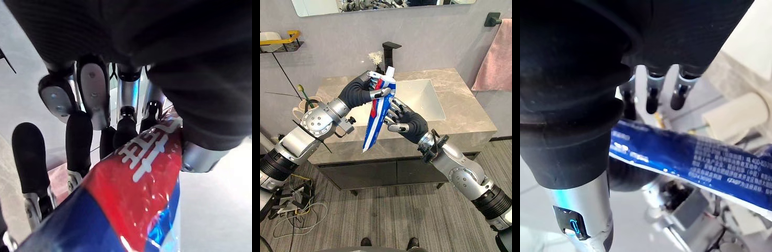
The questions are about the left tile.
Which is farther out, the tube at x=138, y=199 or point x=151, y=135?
Point x=151, y=135
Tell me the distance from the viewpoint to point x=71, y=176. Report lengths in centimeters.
10.9 cm
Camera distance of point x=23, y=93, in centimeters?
50.5 cm
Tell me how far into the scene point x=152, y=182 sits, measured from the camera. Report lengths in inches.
2.8 in
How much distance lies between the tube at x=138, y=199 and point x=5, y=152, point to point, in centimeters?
56.7 cm
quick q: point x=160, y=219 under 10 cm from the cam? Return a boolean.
True
